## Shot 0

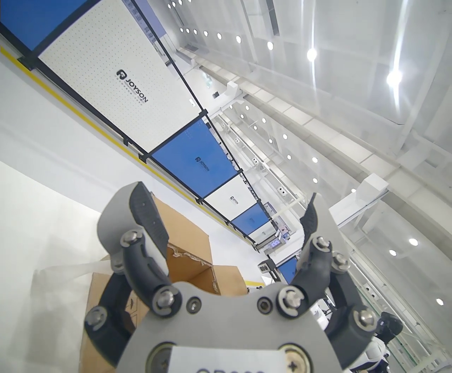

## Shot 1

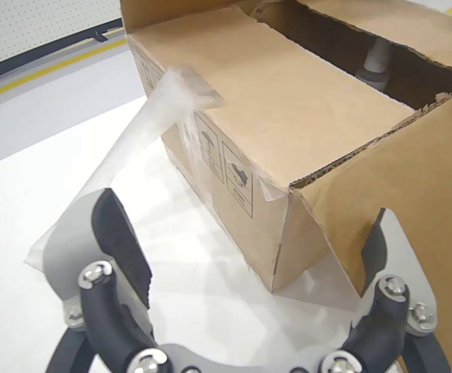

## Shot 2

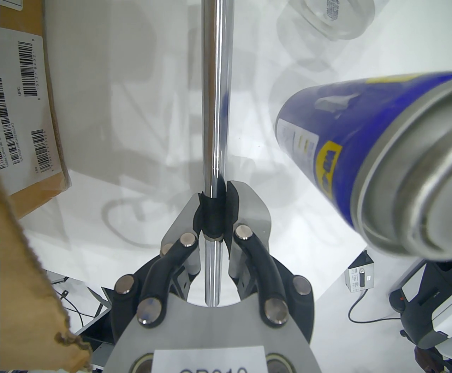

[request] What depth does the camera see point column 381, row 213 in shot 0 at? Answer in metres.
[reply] about 5.82 meters
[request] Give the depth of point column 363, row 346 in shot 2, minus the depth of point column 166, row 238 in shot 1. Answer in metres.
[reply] 1.03 meters
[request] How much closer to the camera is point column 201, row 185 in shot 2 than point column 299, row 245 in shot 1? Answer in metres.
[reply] 0.04 meters
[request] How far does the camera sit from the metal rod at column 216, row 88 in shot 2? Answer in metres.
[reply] about 0.09 meters
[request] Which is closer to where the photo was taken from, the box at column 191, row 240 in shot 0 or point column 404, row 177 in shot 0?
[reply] the box at column 191, row 240 in shot 0
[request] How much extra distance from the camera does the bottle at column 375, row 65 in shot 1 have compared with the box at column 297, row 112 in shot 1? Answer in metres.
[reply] about 0.13 meters
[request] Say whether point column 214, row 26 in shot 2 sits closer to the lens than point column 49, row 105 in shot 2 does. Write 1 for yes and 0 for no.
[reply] 1
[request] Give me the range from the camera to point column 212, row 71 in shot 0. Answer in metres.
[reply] about 8.46 meters
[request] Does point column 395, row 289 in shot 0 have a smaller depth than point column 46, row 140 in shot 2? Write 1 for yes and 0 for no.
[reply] 0
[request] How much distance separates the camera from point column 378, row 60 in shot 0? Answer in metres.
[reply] about 3.99 meters
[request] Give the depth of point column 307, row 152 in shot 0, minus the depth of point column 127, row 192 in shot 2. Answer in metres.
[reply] 7.17 meters
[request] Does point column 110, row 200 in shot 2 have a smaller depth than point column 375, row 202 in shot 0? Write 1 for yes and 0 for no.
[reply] 1
